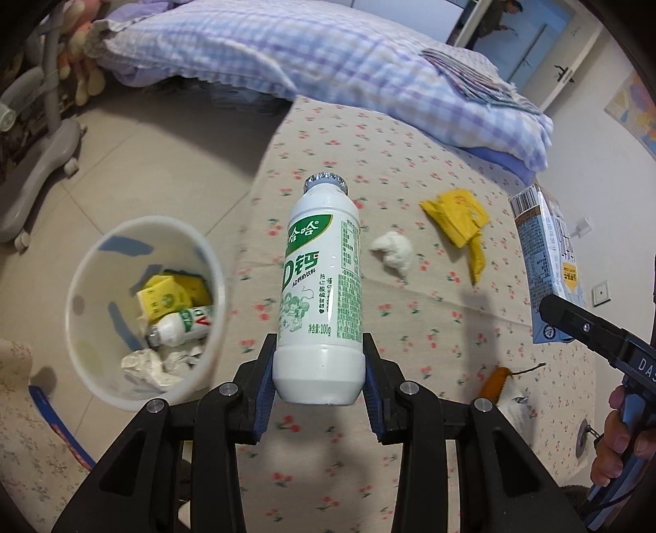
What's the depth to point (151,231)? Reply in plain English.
Looking through the camera, point (151,231) is about 220 millimeters away.

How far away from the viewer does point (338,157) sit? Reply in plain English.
The picture puts point (338,157) at a depth of 283 millimeters.

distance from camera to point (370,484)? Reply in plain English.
From the look of it, point (370,484) is 148 millimeters from the camera.

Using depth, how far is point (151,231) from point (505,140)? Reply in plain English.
The real-world distance between point (151,231) and point (505,140) is approximately 526 millimeters.

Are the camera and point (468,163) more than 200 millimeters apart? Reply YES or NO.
YES.

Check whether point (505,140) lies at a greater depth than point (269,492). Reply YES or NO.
YES.

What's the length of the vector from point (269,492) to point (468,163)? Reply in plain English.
The Euclidean distance from point (269,492) to point (468,163) measures 516 millimeters.

